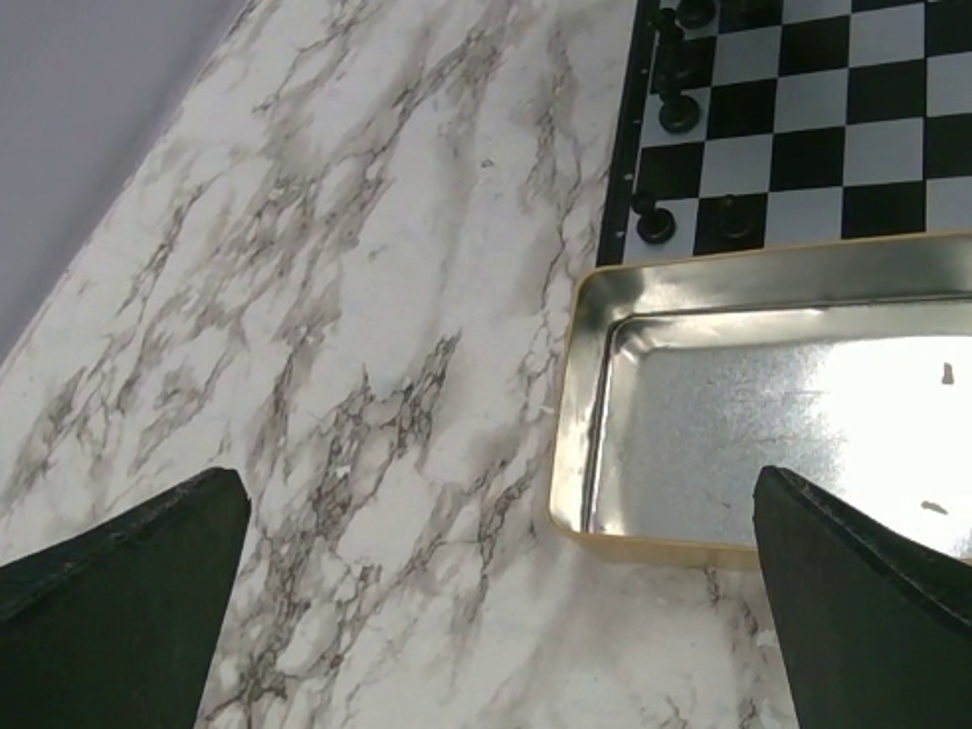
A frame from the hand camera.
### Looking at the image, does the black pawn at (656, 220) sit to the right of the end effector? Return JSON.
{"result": true}

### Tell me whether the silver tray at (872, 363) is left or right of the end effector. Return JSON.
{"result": "right"}

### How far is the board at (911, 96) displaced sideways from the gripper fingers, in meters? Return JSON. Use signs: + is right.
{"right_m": 0.172}

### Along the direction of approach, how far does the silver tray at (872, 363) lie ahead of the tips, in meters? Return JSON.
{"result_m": 0.145}

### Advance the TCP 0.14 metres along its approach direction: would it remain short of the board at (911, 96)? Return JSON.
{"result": true}

